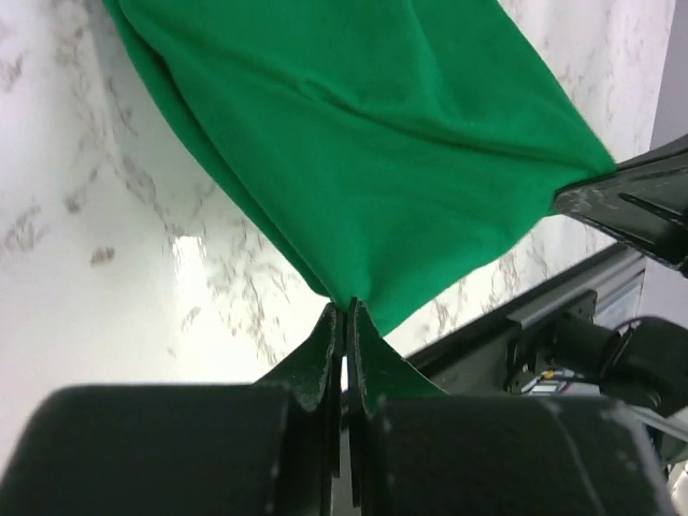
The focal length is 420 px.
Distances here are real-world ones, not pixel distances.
Input: The spot at pixel (151, 48) and the spot at pixel (443, 61): distance?
Output: about 13.8cm
Input: How far away from the viewer does the spot at pixel (658, 120) sit?
Output: about 59.3cm
Input: For this image, determine the depth of the spot at pixel (51, 169).
Output: about 17.2cm
Input: Quick one: depth of the spot at pixel (151, 48)?
Output: about 17.2cm
Input: Is the distance from the camera to the spot at pixel (632, 389) smaller than the distance from the camera to the spot at pixel (443, 61)? Yes or no?
Output: no
